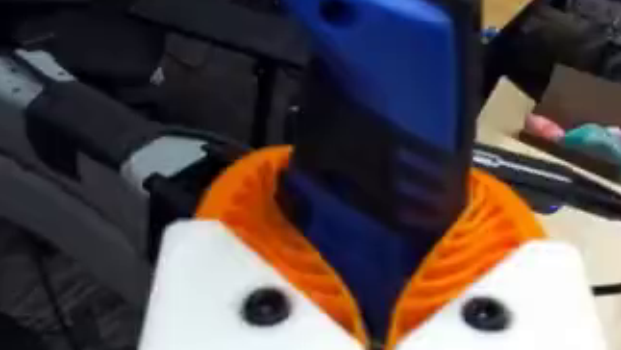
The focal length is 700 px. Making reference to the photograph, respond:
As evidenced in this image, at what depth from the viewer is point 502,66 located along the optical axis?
245.3 cm

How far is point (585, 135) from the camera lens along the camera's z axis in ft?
3.094

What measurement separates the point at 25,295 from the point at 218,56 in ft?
3.959

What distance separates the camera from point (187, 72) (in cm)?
250.9

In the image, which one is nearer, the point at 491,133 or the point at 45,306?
the point at 491,133

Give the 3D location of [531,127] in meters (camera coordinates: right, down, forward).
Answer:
(0.333, -0.071, 1.038)

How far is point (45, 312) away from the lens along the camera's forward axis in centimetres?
166.8

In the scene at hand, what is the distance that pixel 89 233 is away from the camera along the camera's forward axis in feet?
1.542

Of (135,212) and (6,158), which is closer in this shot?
(135,212)

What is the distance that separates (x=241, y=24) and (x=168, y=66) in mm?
1547

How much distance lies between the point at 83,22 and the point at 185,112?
0.539 metres

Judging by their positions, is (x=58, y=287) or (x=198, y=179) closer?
(x=198, y=179)

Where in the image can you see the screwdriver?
[379, 141]

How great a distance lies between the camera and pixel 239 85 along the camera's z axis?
8.151ft

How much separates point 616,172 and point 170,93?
5.623 feet

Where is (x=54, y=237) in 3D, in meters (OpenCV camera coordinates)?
(-0.172, 0.041, 0.495)

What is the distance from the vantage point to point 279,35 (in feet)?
3.313

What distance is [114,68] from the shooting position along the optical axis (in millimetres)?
1682
